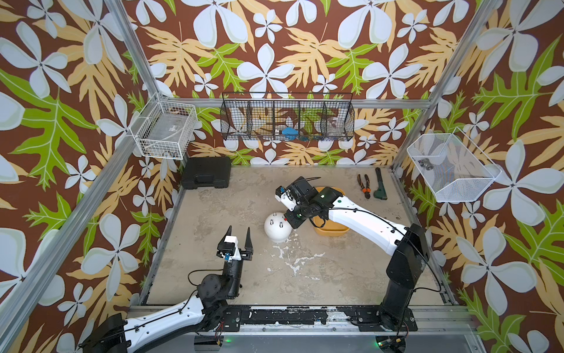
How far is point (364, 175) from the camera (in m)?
1.181
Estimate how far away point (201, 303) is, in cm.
59.8
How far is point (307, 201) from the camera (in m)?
0.631
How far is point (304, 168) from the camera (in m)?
1.226
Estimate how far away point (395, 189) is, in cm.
115.9
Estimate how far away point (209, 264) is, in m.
0.885
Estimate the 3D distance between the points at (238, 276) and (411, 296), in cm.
48.6
